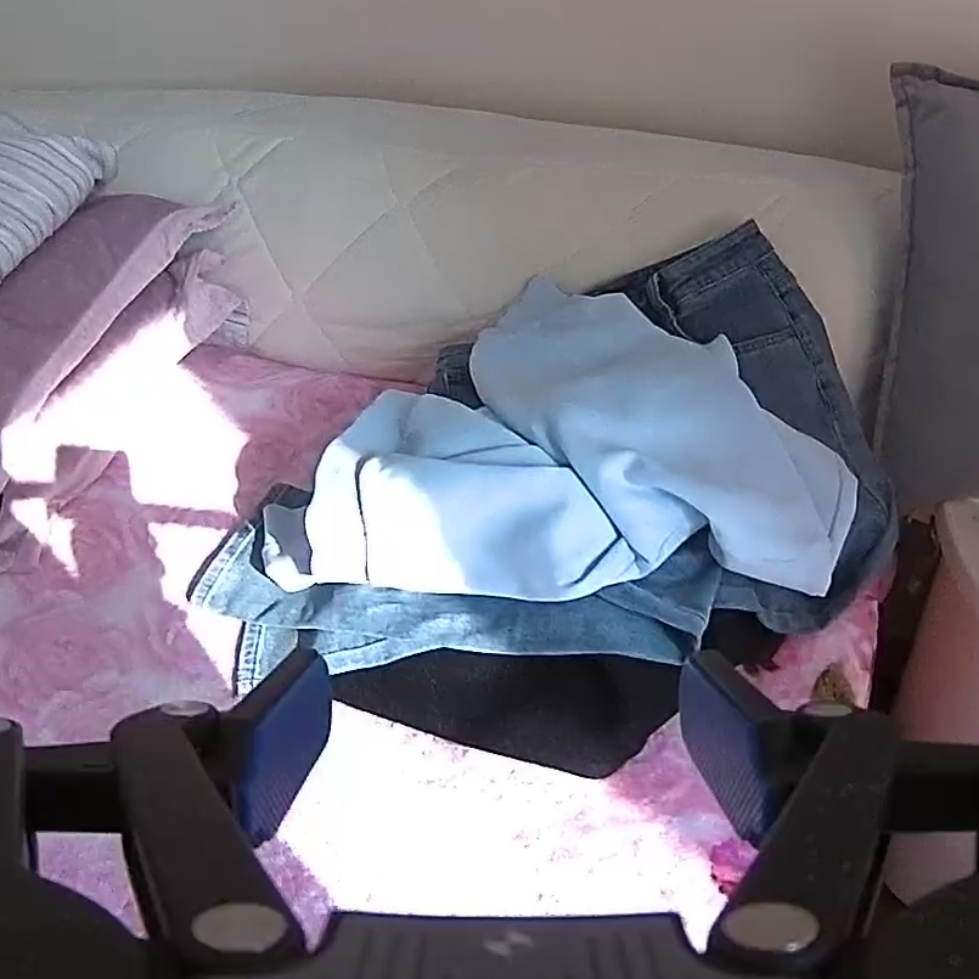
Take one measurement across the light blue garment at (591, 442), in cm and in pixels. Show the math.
Real size ≈ 39.1 cm
Edges: (346, 431), (834, 453)
Size in the image = sqrt((834 - 346)^2 + (453 - 431)^2) = 488 px
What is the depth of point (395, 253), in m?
0.932
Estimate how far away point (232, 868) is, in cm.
7.0
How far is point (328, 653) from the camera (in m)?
0.673
